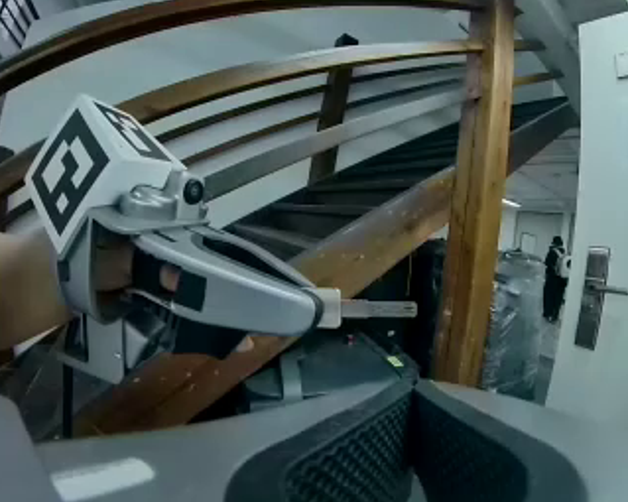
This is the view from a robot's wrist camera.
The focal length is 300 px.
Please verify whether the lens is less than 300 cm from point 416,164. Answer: Yes
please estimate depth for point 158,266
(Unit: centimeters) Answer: 17.4 cm, roughly.
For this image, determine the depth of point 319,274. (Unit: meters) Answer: It's about 0.905 m away.
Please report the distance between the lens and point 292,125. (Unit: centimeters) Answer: Roughly 221.0 cm from the viewpoint.
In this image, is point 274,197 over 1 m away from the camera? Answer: Yes
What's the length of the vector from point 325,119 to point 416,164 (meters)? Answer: Close to 1.069 m.
